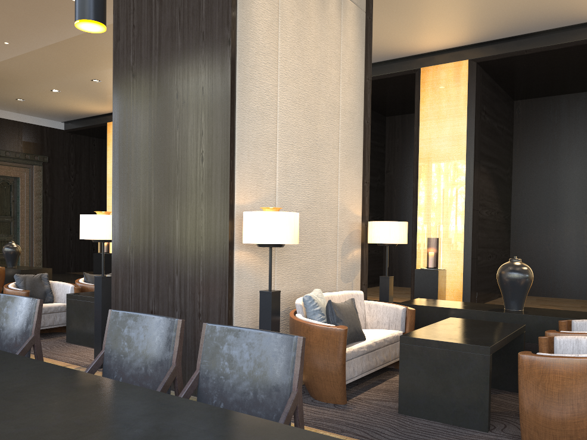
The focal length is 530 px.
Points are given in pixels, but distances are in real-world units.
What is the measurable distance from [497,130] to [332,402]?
814 centimetres

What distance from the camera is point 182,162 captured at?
3866 millimetres

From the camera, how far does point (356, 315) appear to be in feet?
13.3

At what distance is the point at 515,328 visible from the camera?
376 cm

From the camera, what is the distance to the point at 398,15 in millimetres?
7832

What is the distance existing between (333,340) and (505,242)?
8.39 metres

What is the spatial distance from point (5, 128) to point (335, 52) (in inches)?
487

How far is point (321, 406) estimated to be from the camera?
3.52 metres

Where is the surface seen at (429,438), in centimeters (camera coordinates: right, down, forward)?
(79, 126, 298)

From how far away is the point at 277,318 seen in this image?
3505 millimetres

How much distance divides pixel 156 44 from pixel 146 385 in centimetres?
281

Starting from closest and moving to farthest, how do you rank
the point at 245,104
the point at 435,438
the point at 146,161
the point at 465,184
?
1. the point at 435,438
2. the point at 245,104
3. the point at 146,161
4. the point at 465,184

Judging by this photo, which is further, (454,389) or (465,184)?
(465,184)

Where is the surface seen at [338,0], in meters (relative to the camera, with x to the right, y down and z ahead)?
(0.40, -1.97, 4.88)

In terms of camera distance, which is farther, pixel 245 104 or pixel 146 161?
pixel 146 161

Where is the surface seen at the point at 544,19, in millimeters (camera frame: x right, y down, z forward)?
(3655, -2917, 7862)

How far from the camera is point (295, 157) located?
4.30 meters

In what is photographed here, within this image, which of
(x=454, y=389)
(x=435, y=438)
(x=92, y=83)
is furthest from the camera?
(x=92, y=83)

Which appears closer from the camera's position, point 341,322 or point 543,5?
point 341,322

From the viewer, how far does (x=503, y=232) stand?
10.7 m

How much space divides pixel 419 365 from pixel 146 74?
2.91 metres

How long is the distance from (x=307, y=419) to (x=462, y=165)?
6.70 meters

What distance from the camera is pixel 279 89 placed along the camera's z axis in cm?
413
